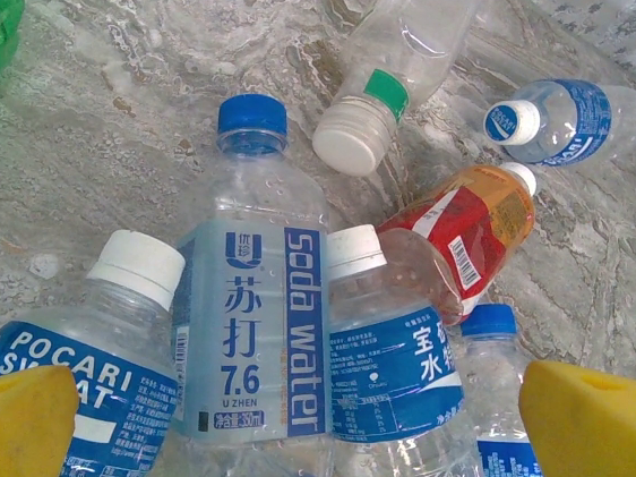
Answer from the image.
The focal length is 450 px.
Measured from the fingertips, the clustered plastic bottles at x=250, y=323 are 63 mm away.
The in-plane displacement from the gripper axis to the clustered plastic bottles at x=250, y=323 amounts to 15 mm to the left and 27 mm down.
